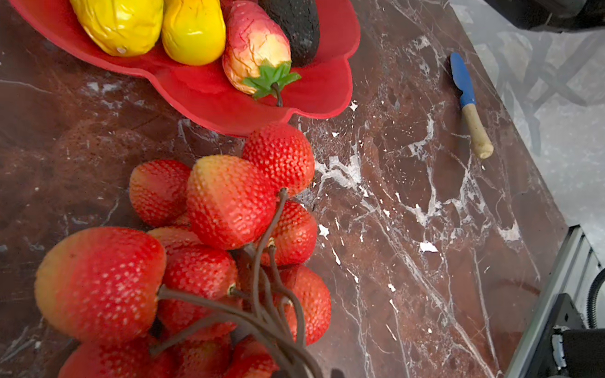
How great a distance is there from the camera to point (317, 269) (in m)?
0.236

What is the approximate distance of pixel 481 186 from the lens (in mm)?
427

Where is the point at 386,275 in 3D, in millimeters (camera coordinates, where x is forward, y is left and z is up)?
(273, -75, -73)

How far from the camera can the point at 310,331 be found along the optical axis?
0.474ft

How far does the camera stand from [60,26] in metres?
0.164

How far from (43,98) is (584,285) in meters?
0.721

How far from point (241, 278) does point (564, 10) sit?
0.621ft

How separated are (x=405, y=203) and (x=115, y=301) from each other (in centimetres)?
28.1

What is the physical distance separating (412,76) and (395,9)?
10.9 cm

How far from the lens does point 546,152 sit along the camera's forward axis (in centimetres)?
59.2

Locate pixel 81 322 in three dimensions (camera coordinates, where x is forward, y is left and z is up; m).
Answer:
(0.101, 0.073, -0.042)

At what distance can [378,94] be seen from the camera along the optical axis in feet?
1.199

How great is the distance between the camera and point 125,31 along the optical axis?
17.9 cm

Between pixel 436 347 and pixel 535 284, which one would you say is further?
pixel 535 284

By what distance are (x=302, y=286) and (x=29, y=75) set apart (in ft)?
0.616

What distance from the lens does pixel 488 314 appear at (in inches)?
13.13

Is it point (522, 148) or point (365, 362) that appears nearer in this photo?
point (365, 362)

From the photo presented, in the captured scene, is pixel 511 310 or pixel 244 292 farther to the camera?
pixel 511 310

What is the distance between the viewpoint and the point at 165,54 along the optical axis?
22.9 centimetres

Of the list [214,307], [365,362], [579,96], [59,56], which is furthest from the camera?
[579,96]

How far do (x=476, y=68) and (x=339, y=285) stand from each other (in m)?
0.506

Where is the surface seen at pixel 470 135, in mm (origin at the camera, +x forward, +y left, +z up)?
(427, -231, 67)

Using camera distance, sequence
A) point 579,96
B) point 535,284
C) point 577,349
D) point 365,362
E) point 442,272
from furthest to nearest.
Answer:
point 579,96 > point 535,284 > point 577,349 > point 442,272 > point 365,362
